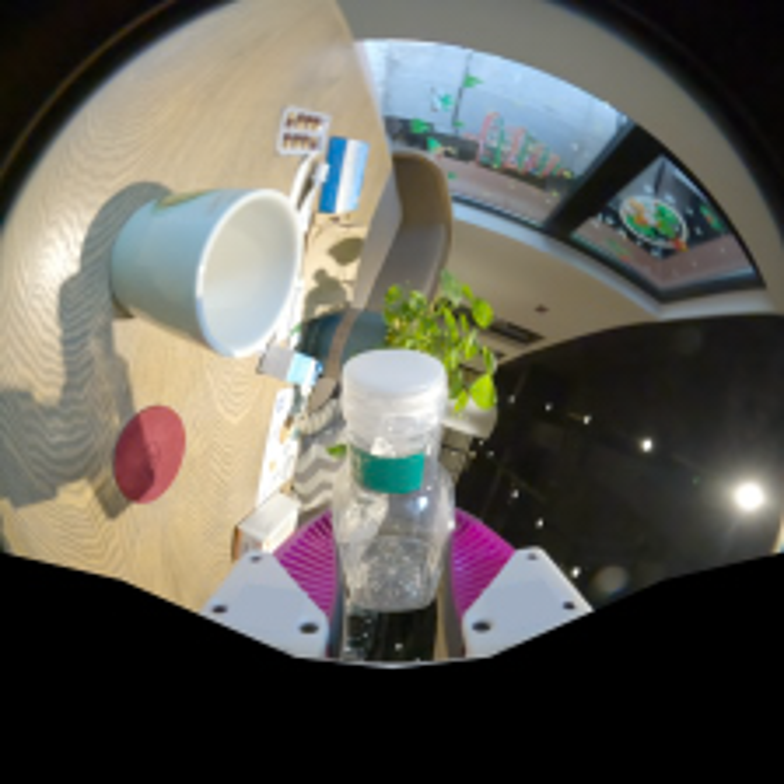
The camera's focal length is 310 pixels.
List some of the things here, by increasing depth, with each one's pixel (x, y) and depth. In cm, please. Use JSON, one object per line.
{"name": "red round coaster", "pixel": [148, 453], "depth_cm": 18.7}
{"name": "blue and white box", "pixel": [344, 159], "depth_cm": 27.8}
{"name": "green potted plant", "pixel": [446, 327], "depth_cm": 43.2}
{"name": "white small box", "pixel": [274, 519], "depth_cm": 44.7}
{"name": "brown chair", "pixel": [407, 243], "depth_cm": 137.6}

